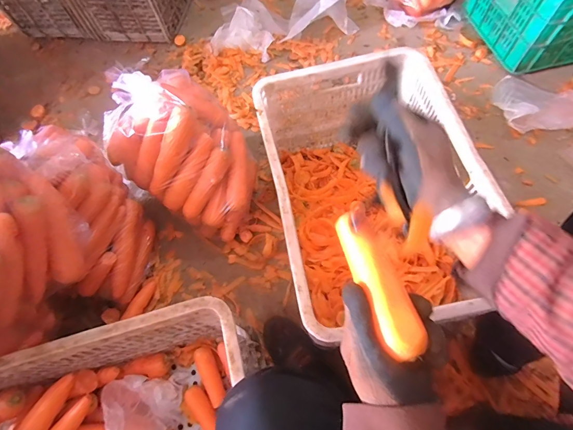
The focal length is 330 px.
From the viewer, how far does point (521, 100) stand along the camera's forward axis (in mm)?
910

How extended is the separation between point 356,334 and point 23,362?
490 millimetres

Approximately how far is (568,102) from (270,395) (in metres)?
1.070

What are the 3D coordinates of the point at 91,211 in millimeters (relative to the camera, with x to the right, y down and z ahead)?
(-356, -6, 601)

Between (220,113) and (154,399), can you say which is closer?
(154,399)

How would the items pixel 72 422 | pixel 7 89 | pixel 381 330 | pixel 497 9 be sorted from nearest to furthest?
1. pixel 381 330
2. pixel 72 422
3. pixel 497 9
4. pixel 7 89

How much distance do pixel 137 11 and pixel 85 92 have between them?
30.5 centimetres

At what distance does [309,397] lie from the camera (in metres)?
0.320

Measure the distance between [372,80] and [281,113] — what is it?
0.211m

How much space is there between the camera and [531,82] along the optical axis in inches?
37.54

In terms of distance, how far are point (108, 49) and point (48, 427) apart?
3.686 ft

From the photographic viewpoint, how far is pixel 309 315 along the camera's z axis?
472 mm

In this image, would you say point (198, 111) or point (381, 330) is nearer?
point (381, 330)

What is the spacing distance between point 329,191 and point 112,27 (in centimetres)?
92.1

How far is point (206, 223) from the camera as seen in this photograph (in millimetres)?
747

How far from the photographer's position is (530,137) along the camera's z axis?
883 mm

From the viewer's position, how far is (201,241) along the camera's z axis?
817 millimetres

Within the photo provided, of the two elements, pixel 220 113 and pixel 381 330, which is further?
pixel 220 113

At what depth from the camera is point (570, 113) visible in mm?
860

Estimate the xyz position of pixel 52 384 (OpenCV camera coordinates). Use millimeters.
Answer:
(-436, 317, 613)

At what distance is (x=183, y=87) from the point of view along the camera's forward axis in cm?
68.8

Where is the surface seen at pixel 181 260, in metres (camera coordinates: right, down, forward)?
(-0.256, 0.110, 0.803)

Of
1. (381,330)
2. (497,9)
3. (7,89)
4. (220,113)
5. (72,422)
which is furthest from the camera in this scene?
(7,89)
